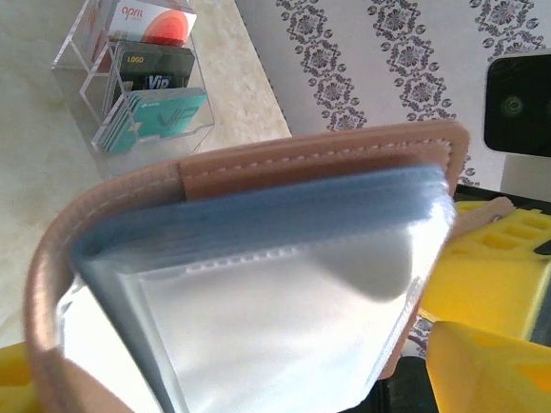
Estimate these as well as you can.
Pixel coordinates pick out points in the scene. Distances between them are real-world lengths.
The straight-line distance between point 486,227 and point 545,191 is 6.2 centimeters.
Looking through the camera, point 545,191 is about 16.4 centimeters away.
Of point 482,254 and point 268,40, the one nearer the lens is point 482,254.
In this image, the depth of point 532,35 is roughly 51.0 centimeters.
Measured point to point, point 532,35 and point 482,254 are 55.9 centimeters apart.
